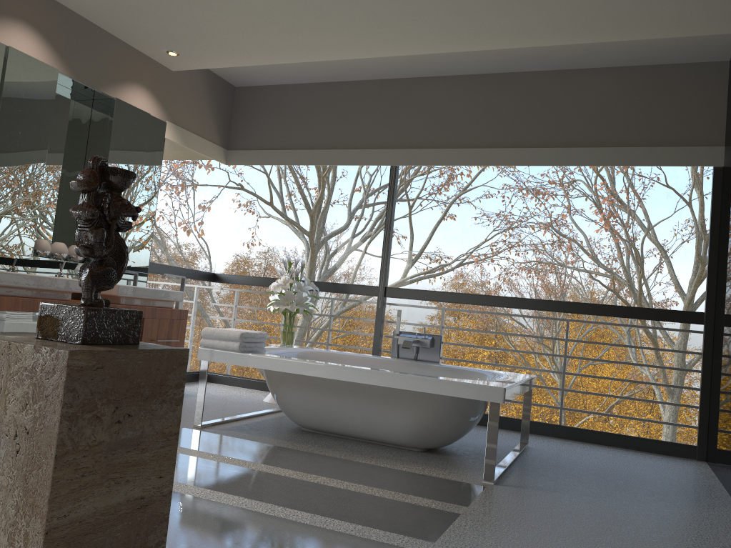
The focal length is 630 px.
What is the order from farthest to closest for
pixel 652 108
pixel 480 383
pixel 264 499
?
pixel 652 108 > pixel 480 383 > pixel 264 499

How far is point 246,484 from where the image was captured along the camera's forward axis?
2.86 metres

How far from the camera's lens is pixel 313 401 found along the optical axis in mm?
4027

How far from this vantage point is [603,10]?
3819 millimetres

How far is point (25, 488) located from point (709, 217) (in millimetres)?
7131

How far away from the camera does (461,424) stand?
384cm

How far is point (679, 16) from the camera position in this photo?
3.80 metres

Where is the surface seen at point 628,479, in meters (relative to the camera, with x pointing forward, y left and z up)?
(3.77, -1.56, -1.22)

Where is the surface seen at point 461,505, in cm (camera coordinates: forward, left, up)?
(287, -43, -104)

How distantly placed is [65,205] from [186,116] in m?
1.47

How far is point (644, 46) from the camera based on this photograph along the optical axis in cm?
470

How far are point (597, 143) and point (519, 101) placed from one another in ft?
2.44

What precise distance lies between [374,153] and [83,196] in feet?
15.4

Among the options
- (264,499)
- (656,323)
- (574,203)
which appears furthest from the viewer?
(656,323)

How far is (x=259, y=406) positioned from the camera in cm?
511

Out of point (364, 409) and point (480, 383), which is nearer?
point (480, 383)

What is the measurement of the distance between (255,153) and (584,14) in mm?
3439

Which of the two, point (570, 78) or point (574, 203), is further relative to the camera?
point (574, 203)

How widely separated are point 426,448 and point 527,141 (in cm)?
274

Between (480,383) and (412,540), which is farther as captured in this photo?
(480,383)

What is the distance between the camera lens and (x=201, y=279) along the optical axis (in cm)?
618

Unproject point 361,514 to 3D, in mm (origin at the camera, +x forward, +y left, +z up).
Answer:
(2602, 15, -982)

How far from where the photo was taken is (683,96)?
4883 millimetres
